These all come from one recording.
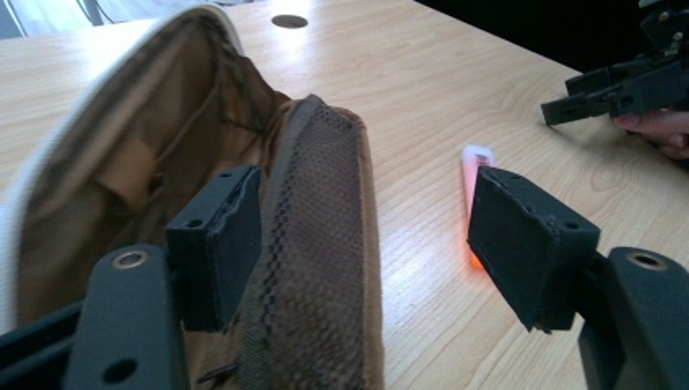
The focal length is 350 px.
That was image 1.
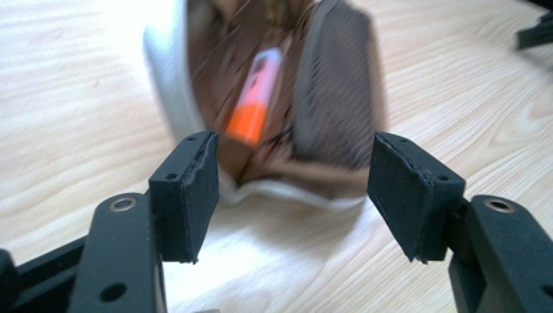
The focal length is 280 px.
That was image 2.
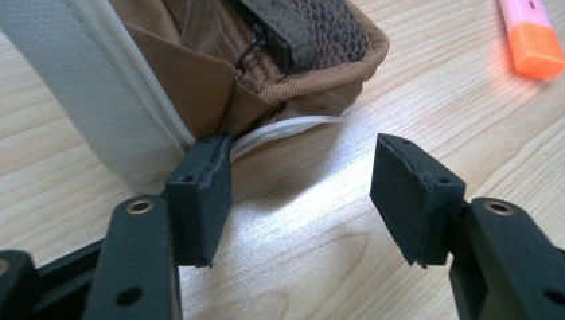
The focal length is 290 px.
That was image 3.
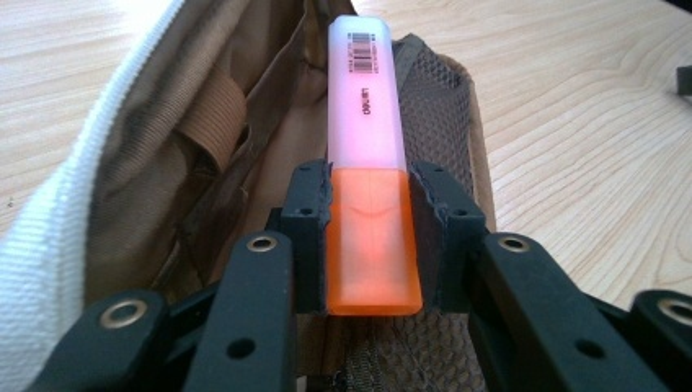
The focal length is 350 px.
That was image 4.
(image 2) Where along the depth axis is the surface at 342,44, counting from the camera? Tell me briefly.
That's 207 millimetres.
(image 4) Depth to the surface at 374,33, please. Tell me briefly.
Looks like 126 millimetres.
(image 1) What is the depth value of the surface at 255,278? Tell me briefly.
It's about 145 millimetres away.
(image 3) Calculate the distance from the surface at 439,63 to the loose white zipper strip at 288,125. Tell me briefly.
I get 137 millimetres.
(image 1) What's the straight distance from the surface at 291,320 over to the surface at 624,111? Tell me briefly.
331 millimetres
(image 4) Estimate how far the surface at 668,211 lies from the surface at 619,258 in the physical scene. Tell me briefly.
Around 60 millimetres, point to point.
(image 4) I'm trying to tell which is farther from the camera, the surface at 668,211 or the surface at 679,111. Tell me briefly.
The surface at 679,111 is deeper.
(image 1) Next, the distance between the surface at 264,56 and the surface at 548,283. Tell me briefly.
Best guess: 396 millimetres.
